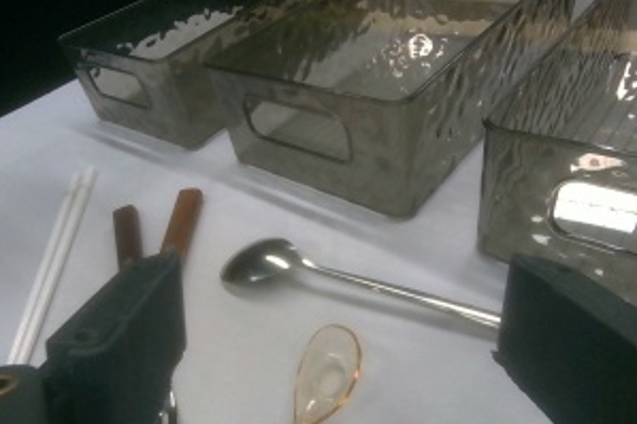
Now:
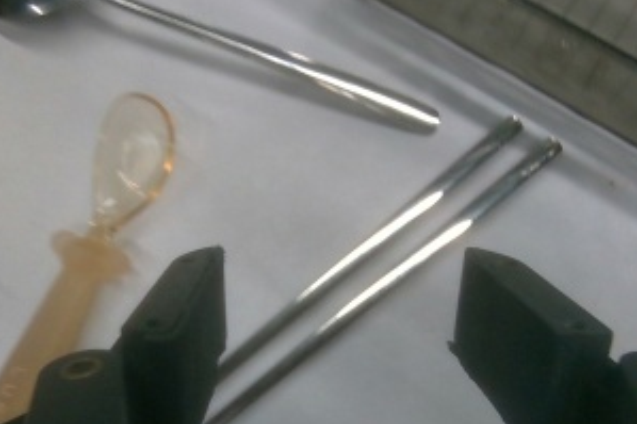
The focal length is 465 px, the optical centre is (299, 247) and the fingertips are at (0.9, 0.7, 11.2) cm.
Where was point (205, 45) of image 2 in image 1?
[375, 296]
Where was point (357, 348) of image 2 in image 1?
out of view
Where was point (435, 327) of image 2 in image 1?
out of view
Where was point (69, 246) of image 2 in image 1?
out of view
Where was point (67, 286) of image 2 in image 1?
out of view
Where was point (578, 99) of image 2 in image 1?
out of view
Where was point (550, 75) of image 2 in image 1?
out of view
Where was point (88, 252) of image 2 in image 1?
out of view
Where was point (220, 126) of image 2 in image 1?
[393, 350]
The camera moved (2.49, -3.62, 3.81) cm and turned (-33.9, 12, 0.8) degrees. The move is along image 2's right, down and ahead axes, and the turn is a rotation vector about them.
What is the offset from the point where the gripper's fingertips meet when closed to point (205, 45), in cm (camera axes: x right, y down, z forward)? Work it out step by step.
Match in image 1: (375, 296)
Lens distortion: small
Corrected for the turn = (375, 296) rotated by (33.9, -12, -0.8) degrees = (276, 1)
Parallax in x = 276 - 205 = 71 px
Pixels from centre = 276 - 299 = -23 px
Depth = (focal length × move right - pixels from centre × move ahead) / parallax = (465 × 2.49 - (-23) × 3.81) / 71 = (1157.85 - (-87.63)) / 71 = 1245.48 / 71 = 17.5 cm
Right of the camera = (x - centre x) × depth / focal length = (205 - 299) × 17.5 / 465 = -3.5 cm
Down from the camera = (y - centre y) × depth / focal length = (45 - 247) × 17.5 / 465 = -7.6 cm
Offset = (right, down, depth) - fingertips = (-3.5, -7.6, 17.5) - (0.9, 0.7, 11.2) = (-4.4, -8.3, 6.3) cm
Between the fingers? no
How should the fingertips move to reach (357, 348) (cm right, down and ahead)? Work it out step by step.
Match in image 1: out of view, so can't triangulate
Depth by eye ≈ 15.2 cm
Right of the camera = (x - centre x) × depth / focal length = (357 - 299) × 15.2 / 465 = 1.9 cm
Down from the camera = (y - centre y) × depth / focal length = (348 - 247) × 15.2 / 465 = 3.3 cm
Offset = (right, down, depth) - fingertips = (1.9, 3.3, 15.2) - (0.9, 0.7, 11.2) = (1.0, 2.6, 4.0) cm
Between the fingers? no
